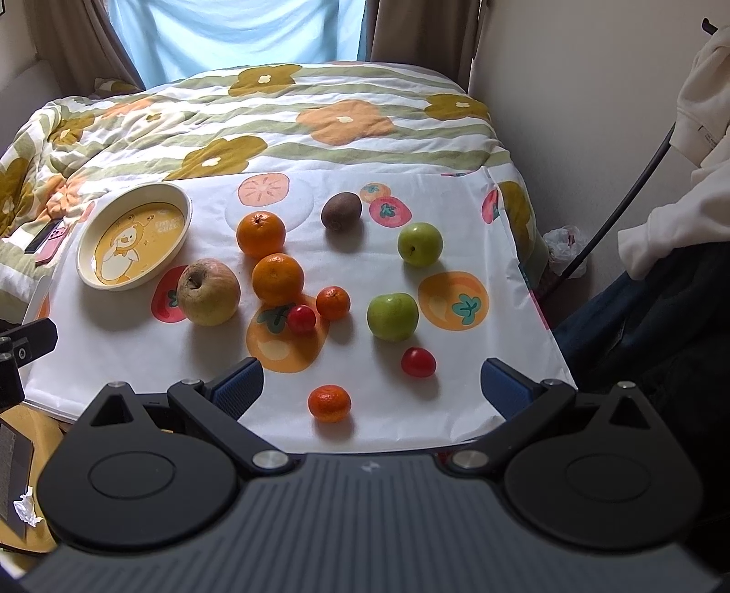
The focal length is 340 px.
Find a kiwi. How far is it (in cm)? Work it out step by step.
Location: (341, 211)
Opposite edges: (325, 203), (359, 220)
Size in the image = √((359 - 325)² + (220 - 203)²) = 38 px
True size ≈ 5.0 cm
Depth = focal length · true size / size in the image = 340 · 5.0 / 38 = 44.7 cm
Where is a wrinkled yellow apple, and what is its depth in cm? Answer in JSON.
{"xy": [208, 292], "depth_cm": 31.8}
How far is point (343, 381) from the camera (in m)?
0.335
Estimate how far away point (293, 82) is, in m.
1.079
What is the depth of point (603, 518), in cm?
3.4
